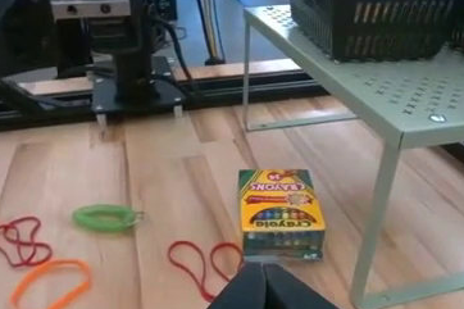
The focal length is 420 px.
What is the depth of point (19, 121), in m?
0.566
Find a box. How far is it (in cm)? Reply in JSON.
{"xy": [281, 213], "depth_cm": 37.7}
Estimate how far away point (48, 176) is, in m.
0.476
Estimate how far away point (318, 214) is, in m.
0.374
